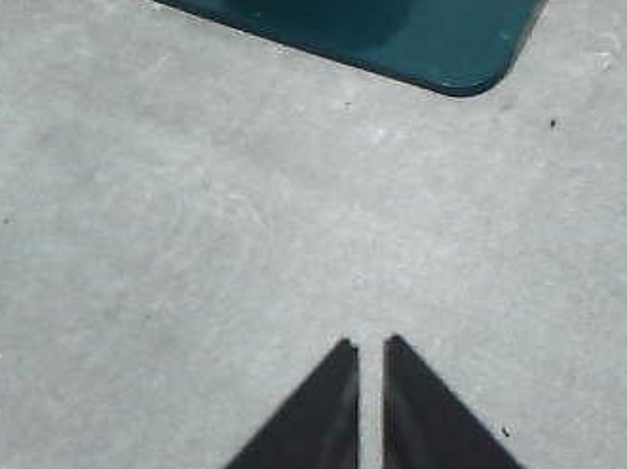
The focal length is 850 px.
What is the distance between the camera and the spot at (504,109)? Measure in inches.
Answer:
16.4 in
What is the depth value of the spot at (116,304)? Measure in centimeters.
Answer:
40.7 cm
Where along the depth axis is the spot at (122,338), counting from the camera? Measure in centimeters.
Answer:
39.9 cm
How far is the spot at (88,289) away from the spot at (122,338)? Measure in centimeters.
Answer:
3.2 cm
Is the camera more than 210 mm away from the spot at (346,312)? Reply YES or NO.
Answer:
YES
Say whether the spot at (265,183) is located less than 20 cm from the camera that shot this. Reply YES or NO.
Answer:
NO
